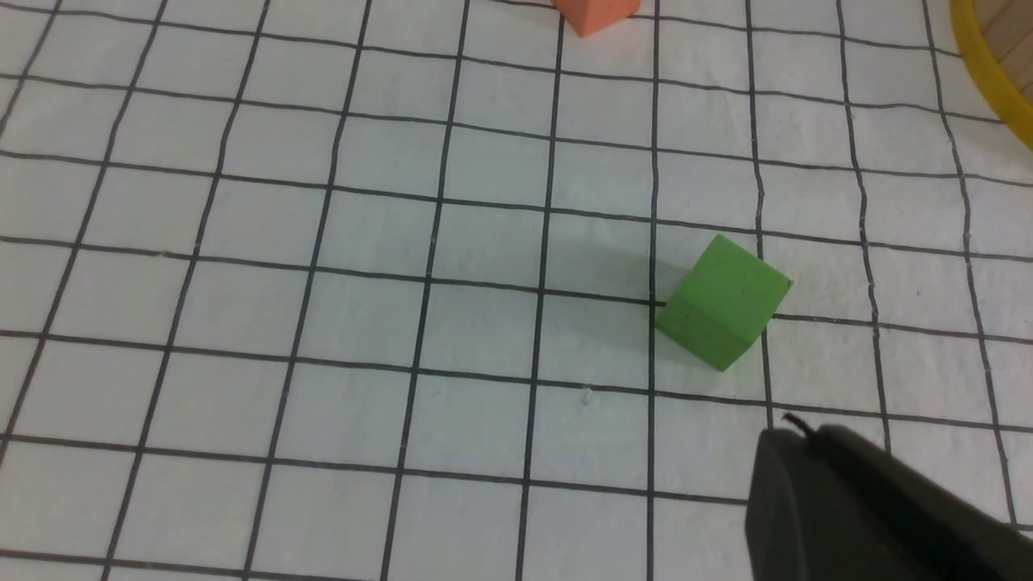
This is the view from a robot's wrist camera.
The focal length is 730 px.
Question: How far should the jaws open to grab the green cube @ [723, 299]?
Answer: around 1.4 in

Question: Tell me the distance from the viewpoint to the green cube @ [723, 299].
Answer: around 10.8 in

